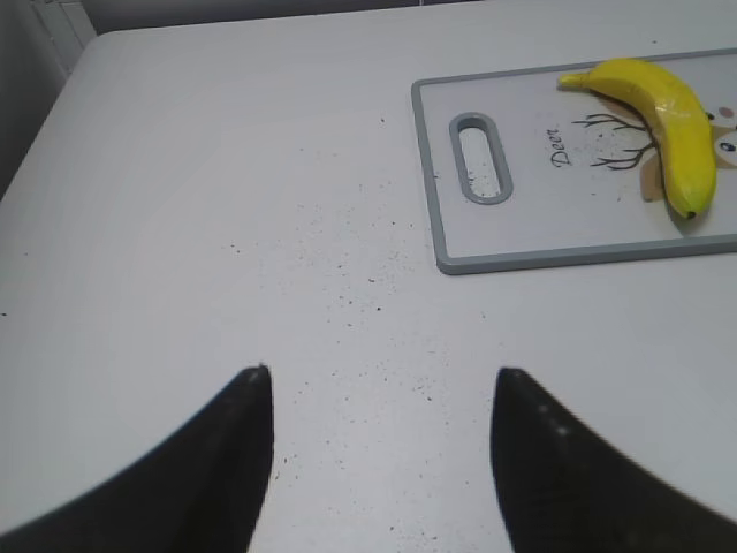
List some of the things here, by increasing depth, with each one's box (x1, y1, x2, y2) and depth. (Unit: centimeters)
yellow banana: [559, 59, 716, 219], 43.7 cm
gray cutting board: [412, 50, 737, 274], 44.4 cm

